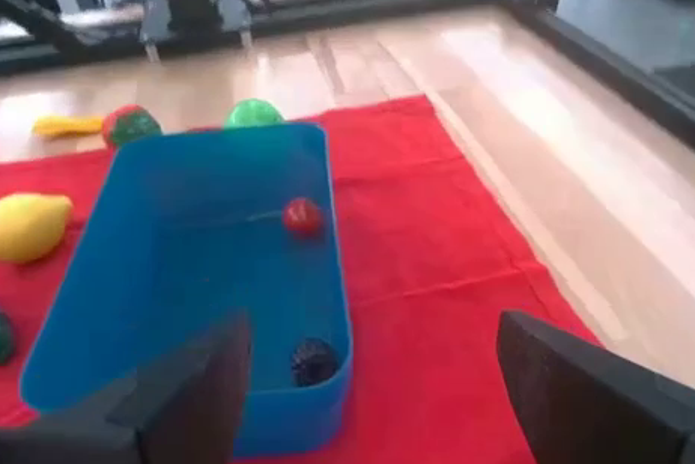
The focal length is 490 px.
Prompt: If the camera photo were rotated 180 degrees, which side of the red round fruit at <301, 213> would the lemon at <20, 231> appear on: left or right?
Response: right

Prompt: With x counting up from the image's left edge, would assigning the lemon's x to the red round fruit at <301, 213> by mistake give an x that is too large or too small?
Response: too small

